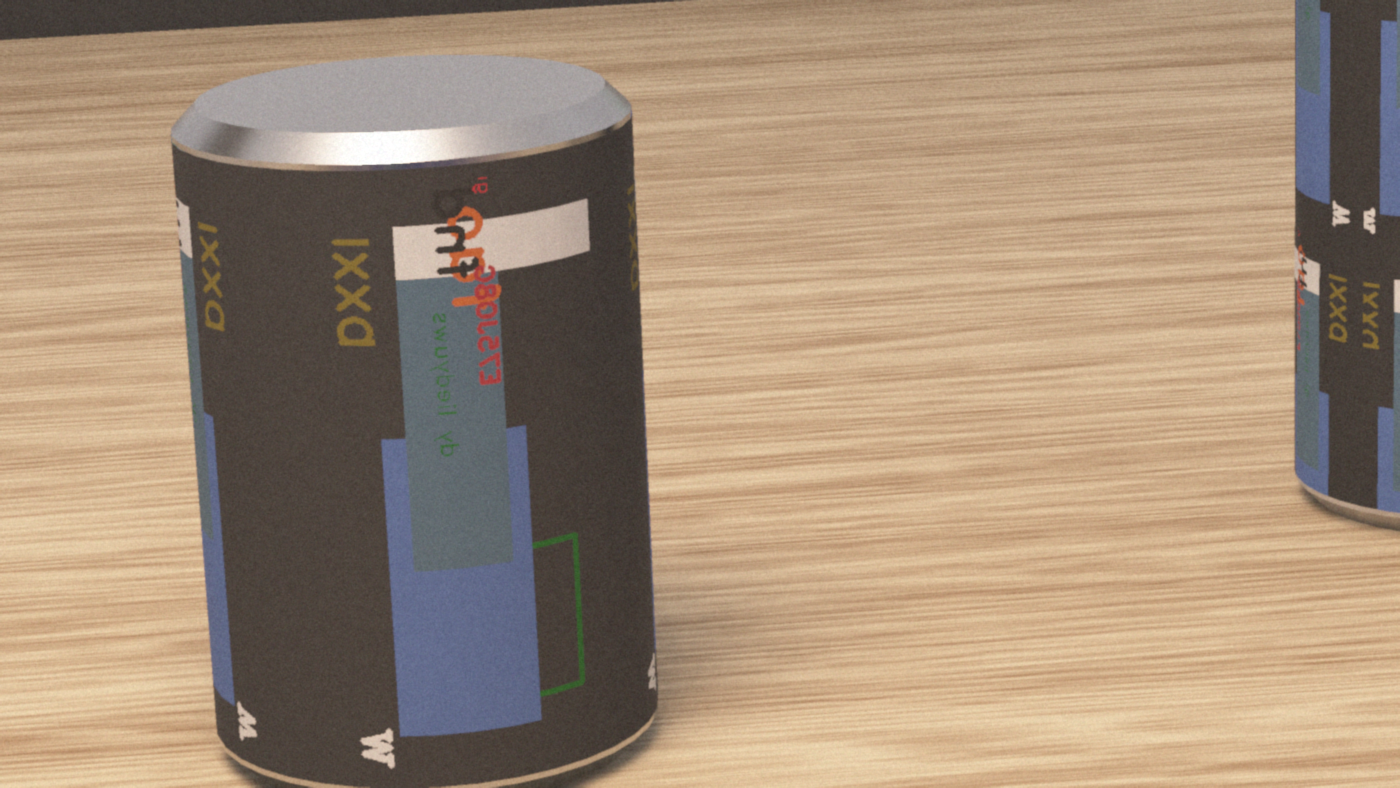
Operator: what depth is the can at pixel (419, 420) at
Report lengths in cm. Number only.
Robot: 59.0
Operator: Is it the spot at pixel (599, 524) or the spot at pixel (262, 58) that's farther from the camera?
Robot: spot at pixel (262, 58)
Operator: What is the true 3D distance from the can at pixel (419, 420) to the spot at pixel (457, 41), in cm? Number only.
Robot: 72.1
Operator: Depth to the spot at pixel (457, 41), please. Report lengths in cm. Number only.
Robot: 129.8
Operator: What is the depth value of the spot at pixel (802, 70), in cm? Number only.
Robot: 122.1
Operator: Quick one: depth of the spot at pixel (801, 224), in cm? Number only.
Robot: 100.7
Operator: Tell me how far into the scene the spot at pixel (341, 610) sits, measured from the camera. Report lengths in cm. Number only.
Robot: 59.9
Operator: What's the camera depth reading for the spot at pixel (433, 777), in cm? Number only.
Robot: 60.5
